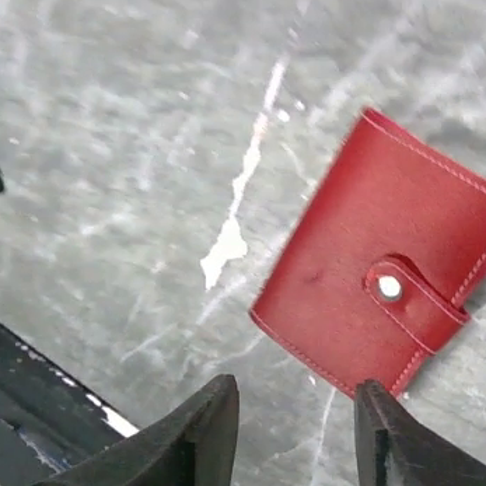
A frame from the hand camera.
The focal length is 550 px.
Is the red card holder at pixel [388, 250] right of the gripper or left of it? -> right
